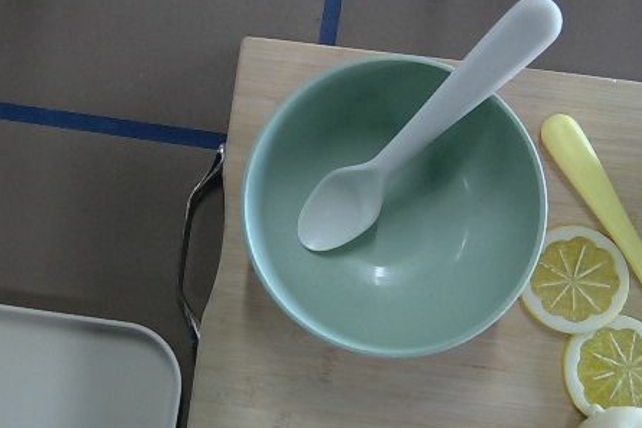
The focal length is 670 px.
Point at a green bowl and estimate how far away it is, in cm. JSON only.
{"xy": [446, 258], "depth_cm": 33.5}
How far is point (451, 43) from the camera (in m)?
0.391
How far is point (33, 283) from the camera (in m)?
0.387
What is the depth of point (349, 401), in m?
0.364
